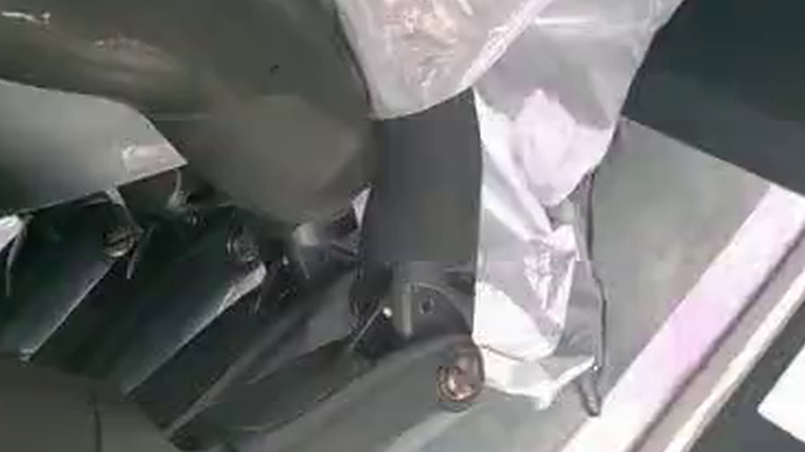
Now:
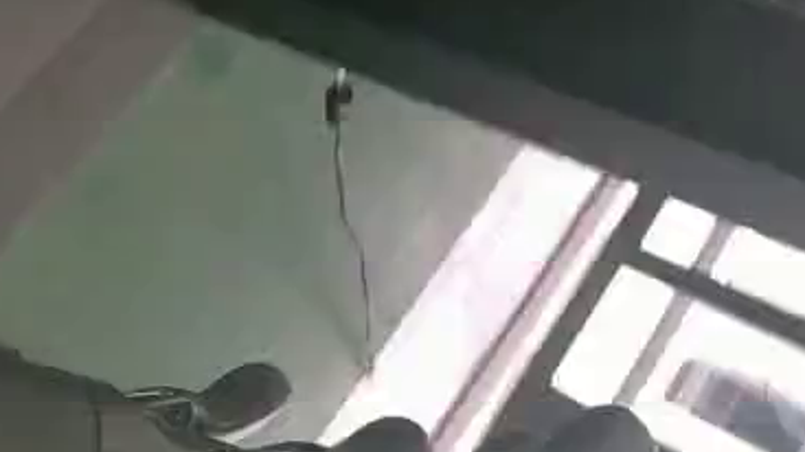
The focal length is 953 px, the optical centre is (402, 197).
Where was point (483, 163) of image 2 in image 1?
[732, 198]
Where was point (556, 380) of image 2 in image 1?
[763, 406]
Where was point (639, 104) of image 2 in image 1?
out of view
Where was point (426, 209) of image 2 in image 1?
[669, 244]
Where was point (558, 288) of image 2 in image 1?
[768, 309]
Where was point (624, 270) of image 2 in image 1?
out of view
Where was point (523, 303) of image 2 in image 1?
[728, 322]
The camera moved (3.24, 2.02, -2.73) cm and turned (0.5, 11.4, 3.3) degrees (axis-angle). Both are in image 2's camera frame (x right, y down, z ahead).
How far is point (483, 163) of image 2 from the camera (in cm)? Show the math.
Same point in image 1: (732, 198)
Lens distortion: small
Without the rotation = (732, 198) rotated by (-0.5, -11.4, -3.3) degrees = (531, 193)
Shift in x = 531 - 483 = 48 px
Pixels from centre = 531 - 402 = 129 px
Depth = (focal length * move right - pixels from centre * move ahead) / shift = (953 * 3.24 - 129 * (-2.73)) / 48 = (3087.72 - (-352.17)) / 48 = 3439.89 / 48 = 71.7 cm
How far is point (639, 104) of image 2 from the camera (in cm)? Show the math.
Same point in image 1: out of view, so can't triangulate
Estimated depth: about 25.9 cm
